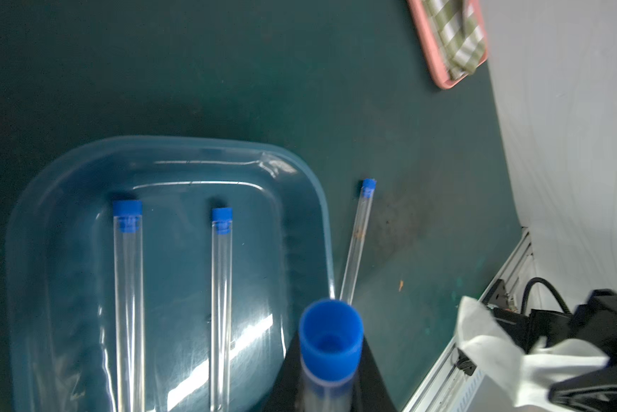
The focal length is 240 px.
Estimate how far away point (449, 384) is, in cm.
39.3
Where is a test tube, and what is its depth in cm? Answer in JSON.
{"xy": [126, 208], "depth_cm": 15.8}
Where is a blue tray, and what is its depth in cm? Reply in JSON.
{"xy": [185, 175], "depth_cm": 18.4}
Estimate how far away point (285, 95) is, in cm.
24.2
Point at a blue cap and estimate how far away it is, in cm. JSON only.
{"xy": [341, 350], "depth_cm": 6.6}
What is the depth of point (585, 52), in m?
0.431
